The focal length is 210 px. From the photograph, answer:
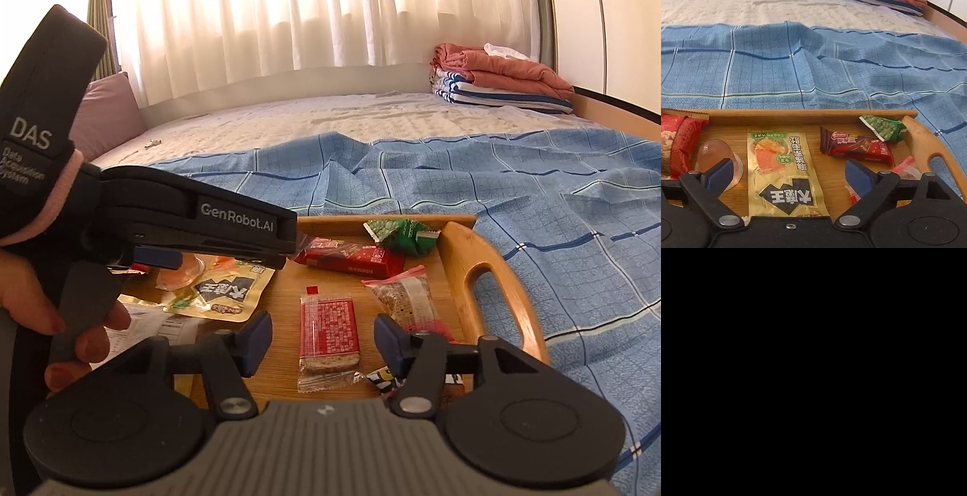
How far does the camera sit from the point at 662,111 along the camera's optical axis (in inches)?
7.07

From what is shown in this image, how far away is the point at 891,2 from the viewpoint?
3.144 feet

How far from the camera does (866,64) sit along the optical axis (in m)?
0.353

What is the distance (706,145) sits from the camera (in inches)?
6.22

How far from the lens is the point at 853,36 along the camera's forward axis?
0.525 meters

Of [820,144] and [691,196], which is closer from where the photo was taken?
[691,196]

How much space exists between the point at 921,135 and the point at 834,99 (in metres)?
0.133

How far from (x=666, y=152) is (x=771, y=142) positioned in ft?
0.355

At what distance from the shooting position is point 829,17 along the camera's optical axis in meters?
0.631

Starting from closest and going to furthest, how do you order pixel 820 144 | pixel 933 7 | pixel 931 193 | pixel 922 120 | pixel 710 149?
pixel 931 193 < pixel 710 149 < pixel 820 144 < pixel 922 120 < pixel 933 7

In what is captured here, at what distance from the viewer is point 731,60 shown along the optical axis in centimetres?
30.5

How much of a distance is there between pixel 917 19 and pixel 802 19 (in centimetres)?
81.6

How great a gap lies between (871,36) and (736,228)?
59.3cm

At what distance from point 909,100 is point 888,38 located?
0.291m

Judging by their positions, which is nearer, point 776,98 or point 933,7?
point 776,98

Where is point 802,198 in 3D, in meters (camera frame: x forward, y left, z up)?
(0.165, 0.008, -0.063)

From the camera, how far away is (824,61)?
1.142 ft

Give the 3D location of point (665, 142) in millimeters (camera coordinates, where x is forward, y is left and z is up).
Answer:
(145, 129, -19)

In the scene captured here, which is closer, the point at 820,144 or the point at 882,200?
the point at 882,200

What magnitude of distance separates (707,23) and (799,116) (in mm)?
432

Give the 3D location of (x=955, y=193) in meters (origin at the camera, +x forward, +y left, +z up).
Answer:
(0.074, -0.066, -0.033)

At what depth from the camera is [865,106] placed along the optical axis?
11.67 inches

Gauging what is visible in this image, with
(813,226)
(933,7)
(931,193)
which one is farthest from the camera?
(933,7)
